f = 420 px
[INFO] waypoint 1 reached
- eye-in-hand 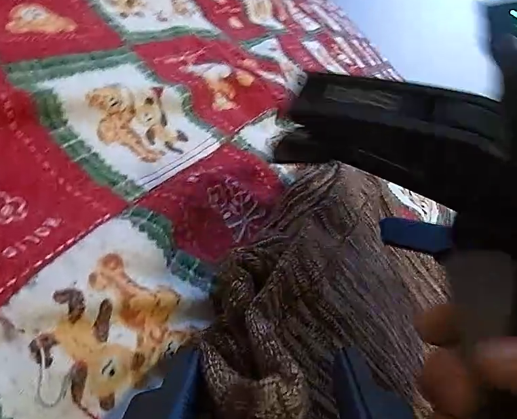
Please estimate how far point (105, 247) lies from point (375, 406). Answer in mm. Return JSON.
{"estimate_mm": 98}
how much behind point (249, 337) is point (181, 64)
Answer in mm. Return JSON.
{"estimate_mm": 119}
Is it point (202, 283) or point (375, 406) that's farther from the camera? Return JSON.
{"estimate": "point (202, 283)"}
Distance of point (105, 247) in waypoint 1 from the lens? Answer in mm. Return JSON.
{"estimate_mm": 134}
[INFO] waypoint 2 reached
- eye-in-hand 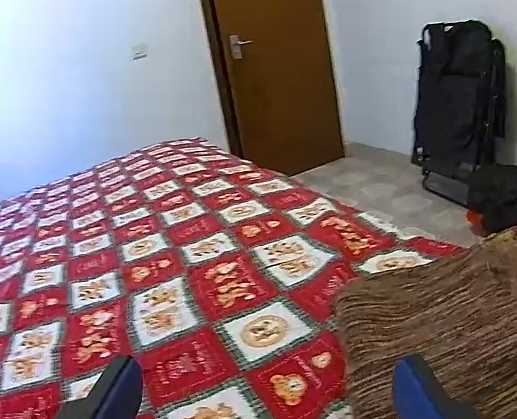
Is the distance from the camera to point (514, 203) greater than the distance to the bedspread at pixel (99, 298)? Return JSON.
{"estimate": true}
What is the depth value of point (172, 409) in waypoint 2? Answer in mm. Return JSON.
{"estimate_mm": 333}
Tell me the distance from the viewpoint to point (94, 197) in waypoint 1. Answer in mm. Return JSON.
{"estimate_mm": 143}
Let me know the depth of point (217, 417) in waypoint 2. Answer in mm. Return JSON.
{"estimate_mm": 316}
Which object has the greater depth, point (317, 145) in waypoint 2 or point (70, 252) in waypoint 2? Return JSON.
{"estimate": "point (317, 145) in waypoint 2"}
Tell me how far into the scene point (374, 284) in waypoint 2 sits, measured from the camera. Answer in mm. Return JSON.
{"estimate_mm": 352}
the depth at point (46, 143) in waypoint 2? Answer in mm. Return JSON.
{"estimate_mm": 2015}
